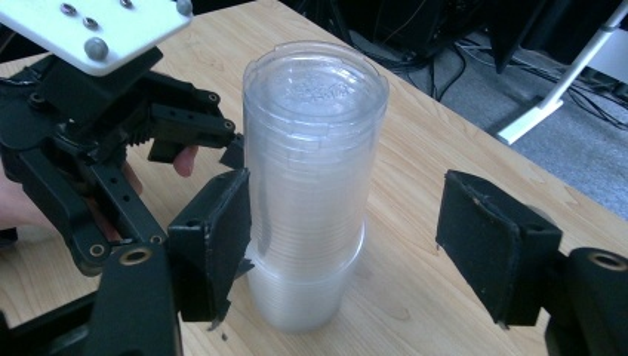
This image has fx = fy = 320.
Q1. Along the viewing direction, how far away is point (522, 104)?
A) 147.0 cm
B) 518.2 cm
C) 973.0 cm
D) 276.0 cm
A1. A)

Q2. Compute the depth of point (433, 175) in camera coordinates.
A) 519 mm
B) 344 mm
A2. B)

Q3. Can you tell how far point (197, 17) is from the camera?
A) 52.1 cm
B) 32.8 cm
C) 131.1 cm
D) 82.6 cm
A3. A)

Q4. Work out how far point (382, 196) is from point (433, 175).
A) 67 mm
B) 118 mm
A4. A)

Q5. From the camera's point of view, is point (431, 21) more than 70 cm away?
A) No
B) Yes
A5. B)

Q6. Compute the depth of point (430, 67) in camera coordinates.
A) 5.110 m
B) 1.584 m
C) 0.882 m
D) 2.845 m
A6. B)

